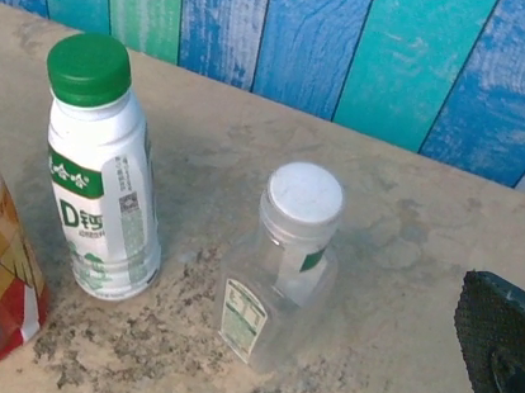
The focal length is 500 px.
from the camera's view, the bottle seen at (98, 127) is, relative to the white cap seen at (303, 197), on the left.
In this shot, the vertical image direction of the white cap seen at (303, 197) with respect to the bottle is down.
